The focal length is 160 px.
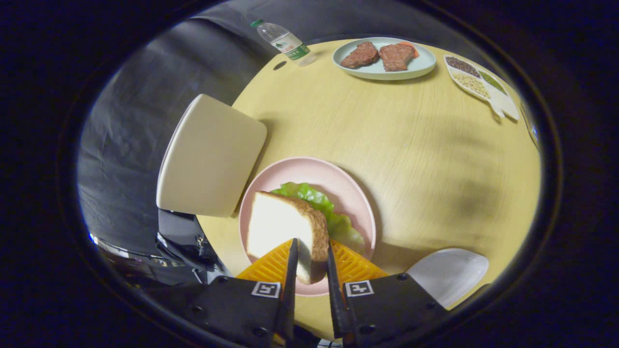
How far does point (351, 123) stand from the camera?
0.210 m

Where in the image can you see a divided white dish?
[476, 82]

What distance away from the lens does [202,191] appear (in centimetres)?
22.1

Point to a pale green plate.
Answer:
(382, 71)

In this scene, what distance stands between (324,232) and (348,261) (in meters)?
0.036

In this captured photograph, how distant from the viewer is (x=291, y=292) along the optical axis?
6.5cm

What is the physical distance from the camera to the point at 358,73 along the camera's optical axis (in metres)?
0.191

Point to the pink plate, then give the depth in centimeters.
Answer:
(319, 171), 19.1 centimeters

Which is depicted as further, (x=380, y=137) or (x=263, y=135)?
(x=263, y=135)

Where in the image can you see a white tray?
[449, 273]

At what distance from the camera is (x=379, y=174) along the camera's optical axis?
0.572 feet

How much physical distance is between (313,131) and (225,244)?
0.333 metres

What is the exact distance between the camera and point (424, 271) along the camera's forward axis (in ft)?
0.357

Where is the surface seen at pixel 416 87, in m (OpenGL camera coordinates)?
(0.159, 0.166, -0.164)

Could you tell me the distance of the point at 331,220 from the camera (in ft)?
0.553

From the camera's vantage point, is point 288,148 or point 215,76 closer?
point 288,148

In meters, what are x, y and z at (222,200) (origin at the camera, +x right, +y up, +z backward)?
(-0.171, -0.043, -0.260)

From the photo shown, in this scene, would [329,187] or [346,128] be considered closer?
[329,187]

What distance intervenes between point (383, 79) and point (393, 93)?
0.032 m

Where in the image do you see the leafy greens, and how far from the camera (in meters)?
[321,205], 0.178 meters

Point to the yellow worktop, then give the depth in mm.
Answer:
(411, 154), 159 mm

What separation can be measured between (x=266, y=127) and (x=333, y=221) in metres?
0.263

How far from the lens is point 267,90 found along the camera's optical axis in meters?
0.370
